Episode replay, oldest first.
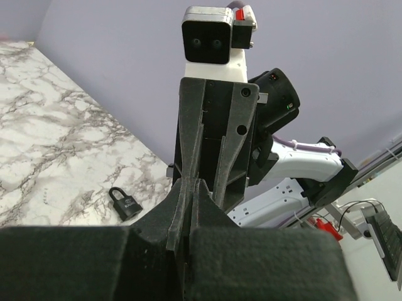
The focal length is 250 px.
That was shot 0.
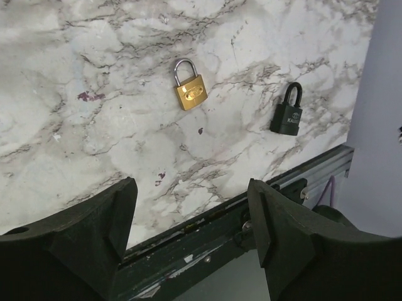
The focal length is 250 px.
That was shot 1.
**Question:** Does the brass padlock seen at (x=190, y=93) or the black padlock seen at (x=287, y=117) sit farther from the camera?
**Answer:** The black padlock.

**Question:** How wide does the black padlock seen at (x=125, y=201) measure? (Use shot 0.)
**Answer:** 4.6 cm.

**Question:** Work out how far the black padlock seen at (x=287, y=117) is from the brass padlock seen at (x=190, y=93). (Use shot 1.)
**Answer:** 18.9 cm.

